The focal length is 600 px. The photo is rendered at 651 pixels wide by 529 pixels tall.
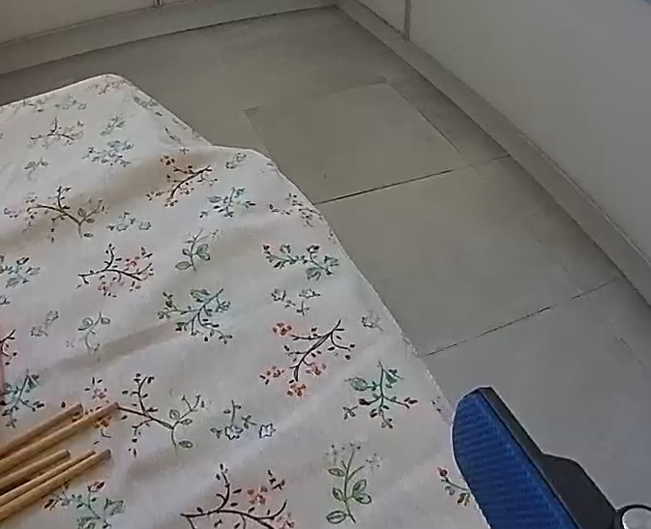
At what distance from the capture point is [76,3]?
1.124 meters

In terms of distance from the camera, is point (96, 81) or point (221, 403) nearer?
point (221, 403)

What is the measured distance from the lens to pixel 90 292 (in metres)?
0.388

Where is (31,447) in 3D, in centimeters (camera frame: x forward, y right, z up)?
(29.6, -16.1, -10.6)

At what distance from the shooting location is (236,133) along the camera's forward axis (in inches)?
39.38

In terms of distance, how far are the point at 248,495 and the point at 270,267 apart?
0.546 feet

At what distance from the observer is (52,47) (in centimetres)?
117.5

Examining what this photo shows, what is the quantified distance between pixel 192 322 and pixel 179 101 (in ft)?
2.652

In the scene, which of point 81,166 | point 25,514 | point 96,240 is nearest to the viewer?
point 25,514

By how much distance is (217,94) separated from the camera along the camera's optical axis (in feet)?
3.603

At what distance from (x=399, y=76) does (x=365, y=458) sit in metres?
0.977

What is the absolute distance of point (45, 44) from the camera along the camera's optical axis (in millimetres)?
1160

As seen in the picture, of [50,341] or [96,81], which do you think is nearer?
[50,341]

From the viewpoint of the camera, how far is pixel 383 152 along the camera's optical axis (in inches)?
37.89

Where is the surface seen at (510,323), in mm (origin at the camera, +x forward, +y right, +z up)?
(719, 232, -74)

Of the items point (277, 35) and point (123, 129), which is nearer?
point (123, 129)

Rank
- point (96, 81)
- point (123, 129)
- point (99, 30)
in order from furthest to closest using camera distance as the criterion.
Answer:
point (99, 30), point (96, 81), point (123, 129)

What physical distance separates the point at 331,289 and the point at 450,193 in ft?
1.788

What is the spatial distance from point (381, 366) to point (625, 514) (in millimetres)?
277

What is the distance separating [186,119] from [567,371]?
0.761m

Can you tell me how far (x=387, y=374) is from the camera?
34.7 cm

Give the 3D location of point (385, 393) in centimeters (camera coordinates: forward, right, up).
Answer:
(33.8, 3.6, -7.4)

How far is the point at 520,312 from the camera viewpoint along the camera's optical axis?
732mm
